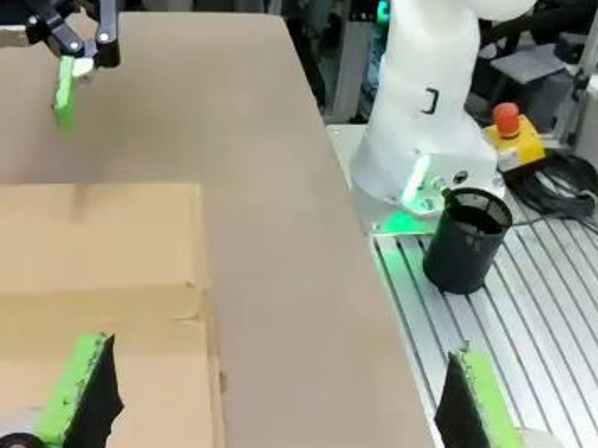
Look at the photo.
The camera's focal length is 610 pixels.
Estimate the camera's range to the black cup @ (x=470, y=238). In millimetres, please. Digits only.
668
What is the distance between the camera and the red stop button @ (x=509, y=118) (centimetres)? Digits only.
83.0
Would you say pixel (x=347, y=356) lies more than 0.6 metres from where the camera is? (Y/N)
N
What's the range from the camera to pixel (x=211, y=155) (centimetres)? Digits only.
61.2
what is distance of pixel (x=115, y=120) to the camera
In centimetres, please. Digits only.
63.6
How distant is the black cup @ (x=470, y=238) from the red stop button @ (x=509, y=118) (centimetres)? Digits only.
25.5
